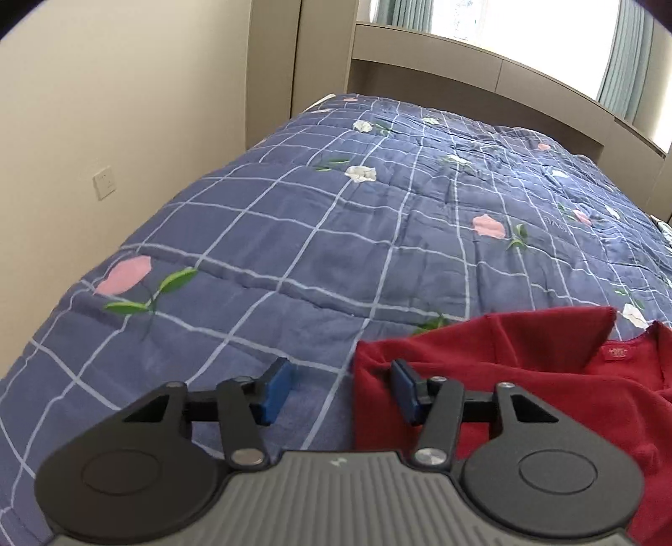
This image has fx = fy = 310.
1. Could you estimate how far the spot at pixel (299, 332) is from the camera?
186 mm
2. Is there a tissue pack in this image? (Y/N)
N
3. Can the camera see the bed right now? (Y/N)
Y
